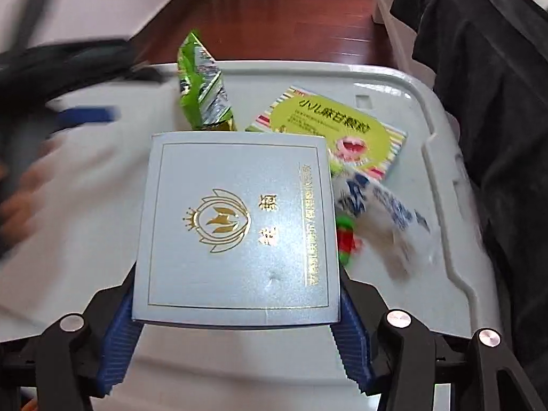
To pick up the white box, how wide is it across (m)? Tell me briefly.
Something like 0.056 m.
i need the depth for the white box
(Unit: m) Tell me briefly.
0.090 m.
